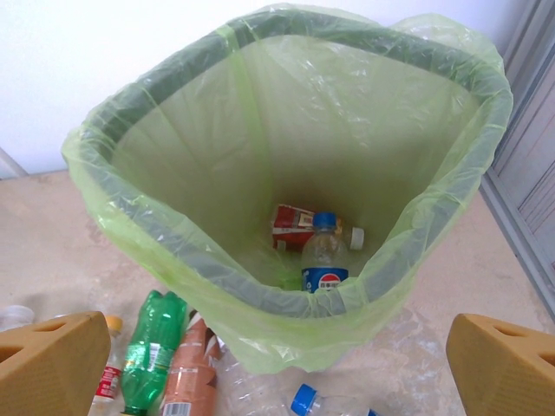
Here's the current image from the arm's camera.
Prompt: If the bin at (139,95) must end up exactly halfway across the photo, which way does it travel, right or left?
A: left
B: right
Response: B: right

Prompt: If grasping right here misses the blue-capped bottle at (325,255), should the retry be further to the left or right in the camera view?
A: right
B: left
Response: A: right

